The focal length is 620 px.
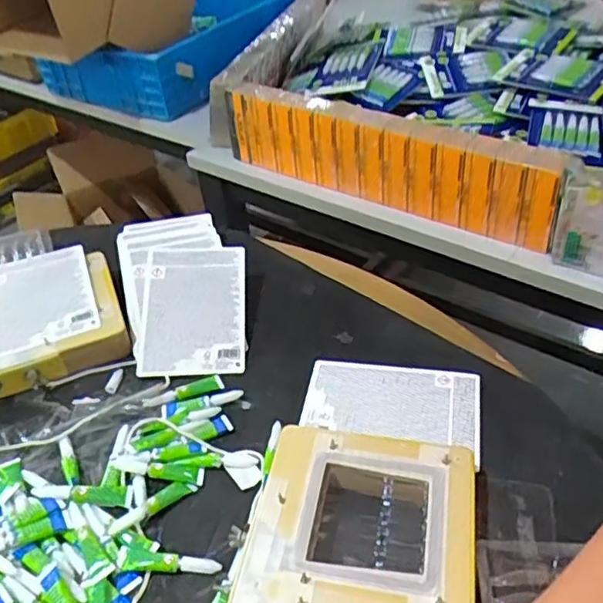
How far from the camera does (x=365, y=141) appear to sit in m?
0.845

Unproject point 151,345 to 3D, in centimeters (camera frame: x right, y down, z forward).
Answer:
(-16.4, 4.8, 67.3)

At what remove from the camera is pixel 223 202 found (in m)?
1.079

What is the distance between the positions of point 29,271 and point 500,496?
58.5 centimetres

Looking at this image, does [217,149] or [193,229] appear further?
[217,149]

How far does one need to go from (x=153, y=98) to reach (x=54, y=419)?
0.710 m

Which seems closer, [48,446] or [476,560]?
[476,560]

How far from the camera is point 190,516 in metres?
0.537

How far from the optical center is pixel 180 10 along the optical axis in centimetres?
122.0

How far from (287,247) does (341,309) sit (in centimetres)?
14.1

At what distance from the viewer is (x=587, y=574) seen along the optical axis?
13.54 inches

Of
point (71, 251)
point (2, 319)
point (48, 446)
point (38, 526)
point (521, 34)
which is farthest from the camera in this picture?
point (521, 34)

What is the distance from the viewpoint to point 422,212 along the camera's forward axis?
83.0 cm

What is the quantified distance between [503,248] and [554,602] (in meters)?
0.511

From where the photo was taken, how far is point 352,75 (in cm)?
109.0

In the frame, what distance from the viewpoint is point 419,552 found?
46.5 centimetres

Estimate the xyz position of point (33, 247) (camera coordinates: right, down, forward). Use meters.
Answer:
(-0.358, -0.073, 0.826)

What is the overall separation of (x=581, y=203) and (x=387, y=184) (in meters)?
0.258

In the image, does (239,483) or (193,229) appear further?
(193,229)

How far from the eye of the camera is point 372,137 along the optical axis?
83.6 cm

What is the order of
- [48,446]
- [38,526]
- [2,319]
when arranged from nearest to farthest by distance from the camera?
[38,526] < [48,446] < [2,319]

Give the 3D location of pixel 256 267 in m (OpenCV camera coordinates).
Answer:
(-0.058, -0.044, 0.799)

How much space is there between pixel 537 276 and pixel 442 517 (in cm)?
37.5
